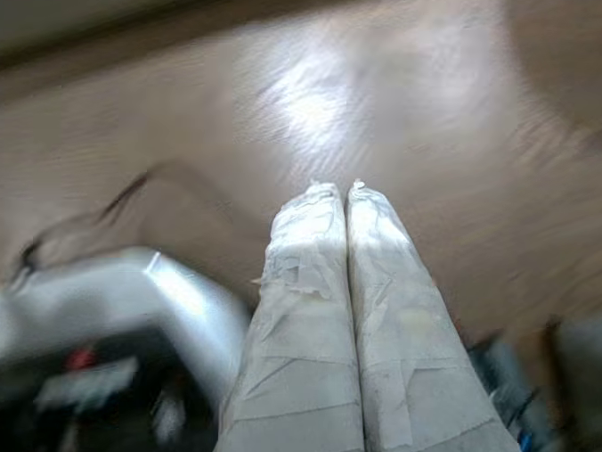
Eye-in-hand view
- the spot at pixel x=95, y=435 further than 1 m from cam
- No.
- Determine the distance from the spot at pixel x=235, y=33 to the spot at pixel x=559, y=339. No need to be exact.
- The distance is about 0.75 m.
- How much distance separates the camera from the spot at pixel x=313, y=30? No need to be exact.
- Somewhere near 0.99 m.
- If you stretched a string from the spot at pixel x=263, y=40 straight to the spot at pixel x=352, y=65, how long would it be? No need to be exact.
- Estimated: 0.16 m.
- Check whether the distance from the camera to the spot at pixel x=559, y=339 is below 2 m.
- Yes.
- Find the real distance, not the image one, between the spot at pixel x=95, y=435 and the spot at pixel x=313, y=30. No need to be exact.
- Somewhere around 0.72 m.
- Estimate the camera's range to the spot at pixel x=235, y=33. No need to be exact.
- The depth is 0.99 m.
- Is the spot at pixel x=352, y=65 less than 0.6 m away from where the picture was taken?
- No.
